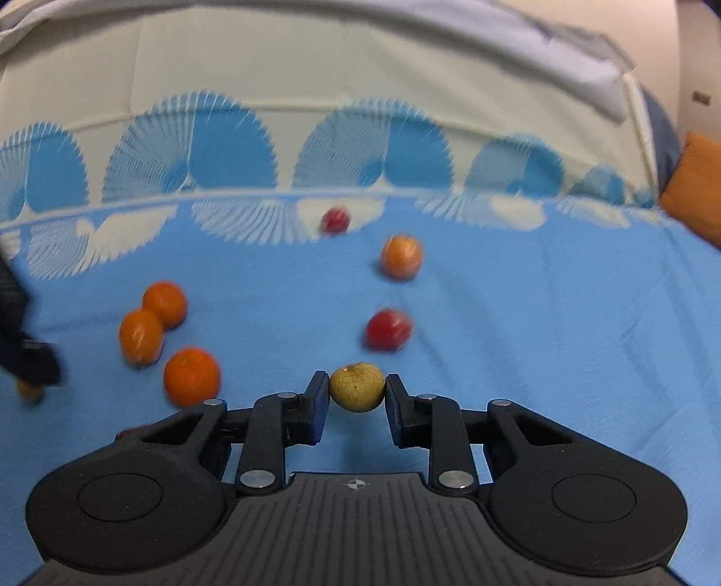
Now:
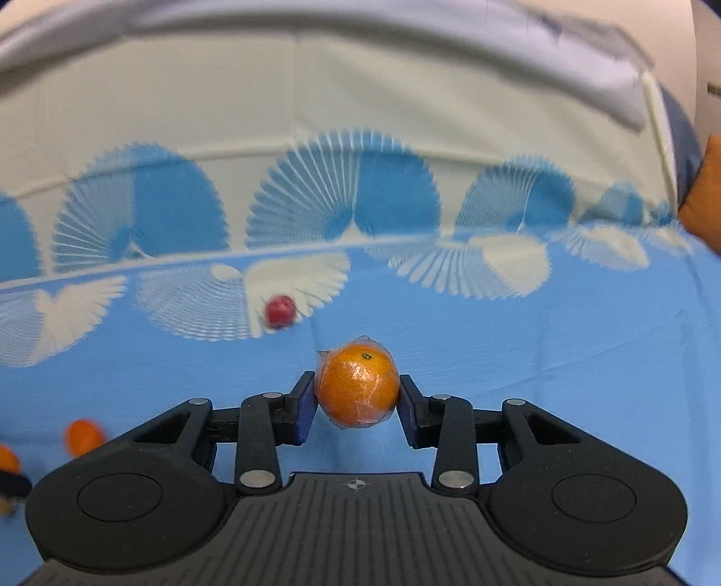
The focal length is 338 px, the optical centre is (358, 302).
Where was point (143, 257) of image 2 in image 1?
[197, 189]
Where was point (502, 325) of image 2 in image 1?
[513, 242]
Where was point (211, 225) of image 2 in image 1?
[262, 166]
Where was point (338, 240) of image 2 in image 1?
[370, 187]
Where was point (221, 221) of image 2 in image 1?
[272, 163]
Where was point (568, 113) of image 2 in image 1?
[557, 102]
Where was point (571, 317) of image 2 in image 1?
[567, 244]
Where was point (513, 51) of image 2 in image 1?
[511, 48]
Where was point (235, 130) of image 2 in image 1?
[290, 90]
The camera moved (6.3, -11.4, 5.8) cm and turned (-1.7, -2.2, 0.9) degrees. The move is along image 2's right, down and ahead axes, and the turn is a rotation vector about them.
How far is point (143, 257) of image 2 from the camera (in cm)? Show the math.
Same point in image 1: (197, 189)
Lens distortion: too large to triangulate
Estimated depth ~ 38.7 cm
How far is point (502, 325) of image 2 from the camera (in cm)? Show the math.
Same point in image 1: (513, 242)
Lens distortion: too large to triangulate
Estimated depth ~ 32.2 cm
